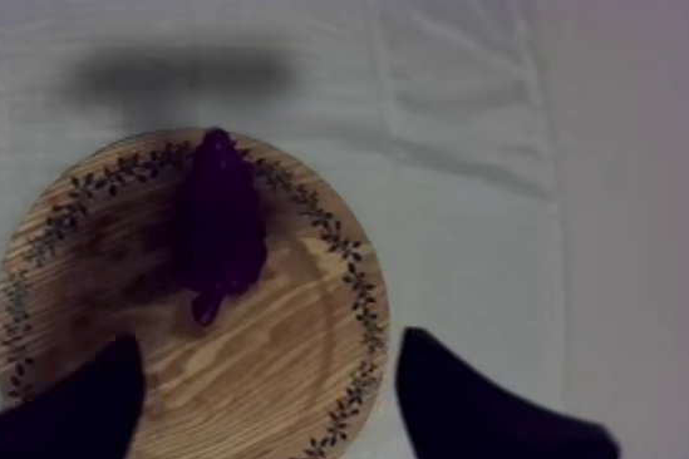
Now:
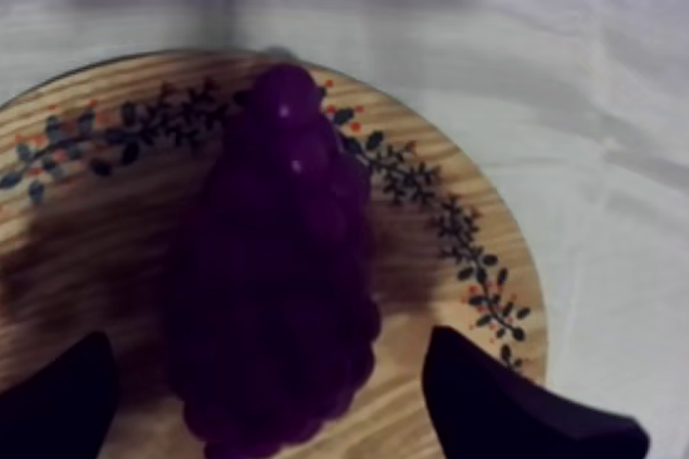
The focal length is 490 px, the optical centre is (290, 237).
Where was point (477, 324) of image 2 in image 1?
[329, 250]
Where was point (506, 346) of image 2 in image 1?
[351, 264]
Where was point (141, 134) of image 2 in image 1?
[158, 164]
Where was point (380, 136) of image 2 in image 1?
[262, 160]
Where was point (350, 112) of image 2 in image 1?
[247, 150]
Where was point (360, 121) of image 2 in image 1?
[252, 154]
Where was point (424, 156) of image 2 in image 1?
[284, 167]
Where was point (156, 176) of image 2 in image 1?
[166, 182]
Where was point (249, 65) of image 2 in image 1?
[202, 134]
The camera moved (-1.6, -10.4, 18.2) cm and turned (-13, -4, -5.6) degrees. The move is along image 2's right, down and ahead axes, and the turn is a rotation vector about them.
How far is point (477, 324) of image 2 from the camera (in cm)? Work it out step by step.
Same point in image 1: (329, 250)
Lens distortion: too large to triangulate
Depth by eye ≈ 18.3 cm
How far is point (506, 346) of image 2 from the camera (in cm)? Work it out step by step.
Same point in image 1: (351, 264)
Lens distortion: too large to triangulate
Depth by eye ≈ 18.8 cm
